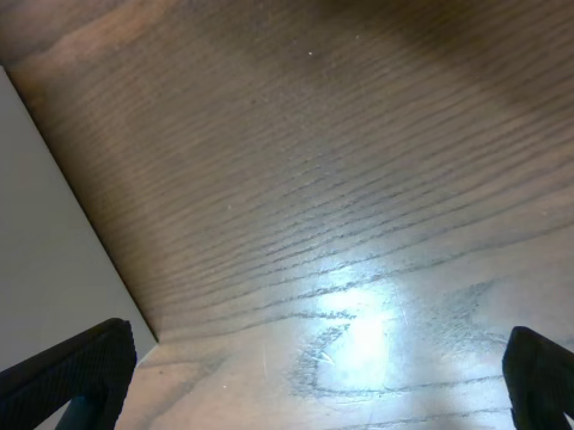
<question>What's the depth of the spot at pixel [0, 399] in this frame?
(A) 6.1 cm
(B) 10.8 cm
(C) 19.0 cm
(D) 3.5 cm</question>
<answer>(A)</answer>
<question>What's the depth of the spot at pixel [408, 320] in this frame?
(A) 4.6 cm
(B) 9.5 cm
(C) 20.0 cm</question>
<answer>(C)</answer>
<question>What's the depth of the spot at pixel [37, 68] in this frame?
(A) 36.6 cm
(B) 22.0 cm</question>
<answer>(B)</answer>
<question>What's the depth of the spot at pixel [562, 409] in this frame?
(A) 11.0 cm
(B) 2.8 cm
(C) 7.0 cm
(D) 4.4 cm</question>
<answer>(C)</answer>
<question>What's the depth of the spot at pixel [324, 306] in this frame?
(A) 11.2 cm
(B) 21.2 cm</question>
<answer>(B)</answer>
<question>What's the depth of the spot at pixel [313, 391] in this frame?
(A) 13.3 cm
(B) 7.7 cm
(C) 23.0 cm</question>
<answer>(C)</answer>
